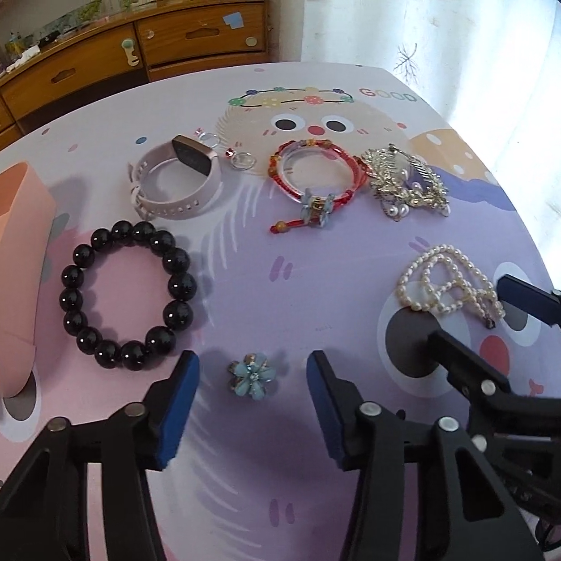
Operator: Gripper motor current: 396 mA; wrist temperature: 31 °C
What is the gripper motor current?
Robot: The gripper motor current is 396 mA.
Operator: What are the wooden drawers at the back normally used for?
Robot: Storing things
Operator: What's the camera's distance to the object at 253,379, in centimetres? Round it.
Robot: About 12 cm from the camera.
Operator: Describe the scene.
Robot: Several pieces of jewelry are spread out on a pastel table decorated with cartoon faces, including a black beaded bracelet, a red braided bracelet, a pale wristband and a string of white beads. A small light-blue flower-shaped piece sits between the black gripper's fingers. Wooden drawers and a pale curtain are in the background.
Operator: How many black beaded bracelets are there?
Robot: One
